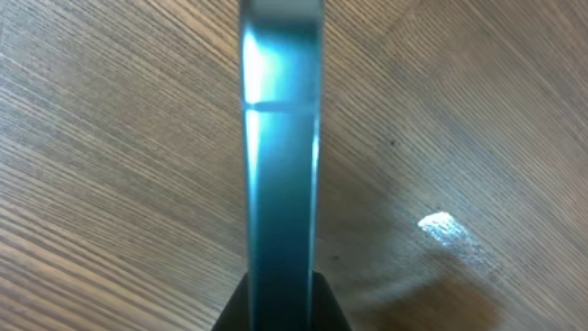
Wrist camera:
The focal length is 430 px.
Depth to the spot at (x=318, y=258), please. I need it in cm.
Answer: 26.3 cm
Is it the spot at (x=515, y=96) or the spot at (x=58, y=94) that's farther from the camera?
Answer: the spot at (x=515, y=96)
Estimate, in the real 3D scene, the distance from the spot at (x=318, y=258) to the spot at (x=58, y=94). I need it in cm.
Answer: 16.9 cm
From where the camera is, is the spot at (x=528, y=190) the more distant one compared to the spot at (x=297, y=43)?
Answer: yes
Estimate how far from the lens the spot at (x=433, y=13) is. I need it in cm.
Answer: 21.8 cm
Need depth of the spot at (x=429, y=16) from the camera. I need it in cm.
Answer: 21.8 cm
